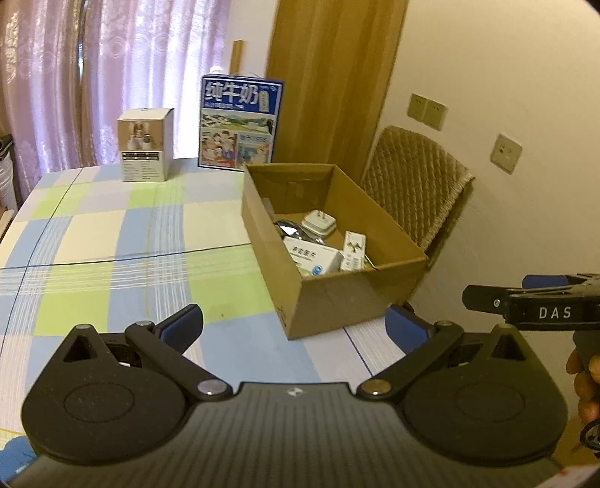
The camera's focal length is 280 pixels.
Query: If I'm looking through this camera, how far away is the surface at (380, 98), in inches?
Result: 38.2
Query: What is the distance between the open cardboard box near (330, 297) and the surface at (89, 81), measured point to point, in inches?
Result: 63.5
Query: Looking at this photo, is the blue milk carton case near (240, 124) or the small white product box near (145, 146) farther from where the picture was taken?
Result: blue milk carton case
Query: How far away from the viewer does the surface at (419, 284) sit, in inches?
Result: 37.8
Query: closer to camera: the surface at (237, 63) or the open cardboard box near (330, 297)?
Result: open cardboard box near (330, 297)
